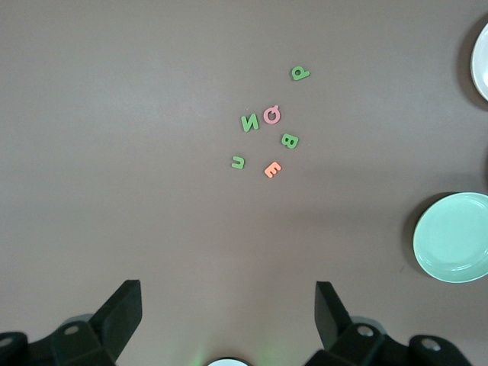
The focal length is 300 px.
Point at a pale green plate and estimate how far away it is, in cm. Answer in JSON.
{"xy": [451, 230], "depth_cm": 63.0}
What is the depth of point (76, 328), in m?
0.10
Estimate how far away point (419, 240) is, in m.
0.63
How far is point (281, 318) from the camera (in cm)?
68.9
